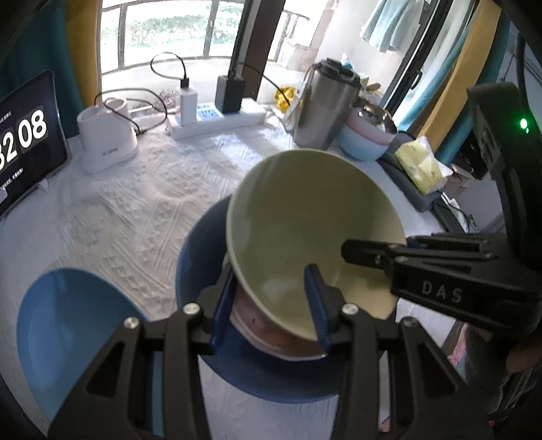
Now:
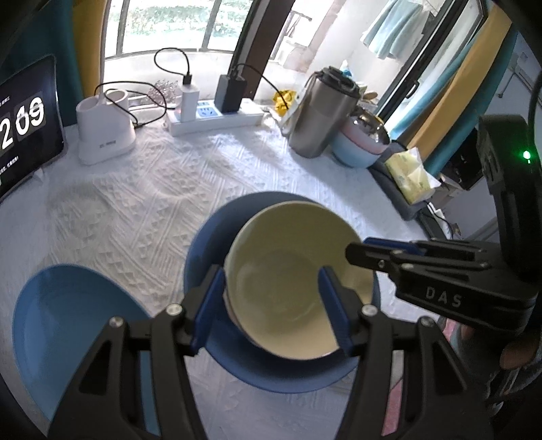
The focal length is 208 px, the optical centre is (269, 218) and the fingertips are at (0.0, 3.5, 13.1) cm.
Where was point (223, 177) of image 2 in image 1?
[227, 177]
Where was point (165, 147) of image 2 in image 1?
[167, 151]
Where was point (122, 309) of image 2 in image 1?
[123, 314]
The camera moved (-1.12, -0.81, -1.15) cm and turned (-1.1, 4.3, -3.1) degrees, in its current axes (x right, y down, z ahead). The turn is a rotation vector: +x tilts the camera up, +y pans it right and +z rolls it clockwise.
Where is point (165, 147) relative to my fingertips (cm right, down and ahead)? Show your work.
In image 1: (167, 151)
Lens distortion: too large to triangulate
Depth by eye ~ 27.8 cm
Right of the camera ~ -16.0 cm
Down from the camera ~ -10.9 cm
Offset = (right, down, depth) - fingertips = (-16.0, -10.9, 27.8) - (0.0, 3.5, 13.1) = (-16.0, -14.4, 14.7) cm
Between the fingers? no
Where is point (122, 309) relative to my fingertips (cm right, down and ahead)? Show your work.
In image 1: (123, 314)
Lens distortion: too large to triangulate
Depth by eye ~ 13.1 cm
Right of the camera ~ -12.6 cm
Down from the camera ~ 7.8 cm
Offset = (right, down, depth) - fingertips = (-12.6, 7.8, 13.1) - (0.0, 3.5, 13.1) = (-12.6, 4.3, 0.0) cm
Between the fingers? no
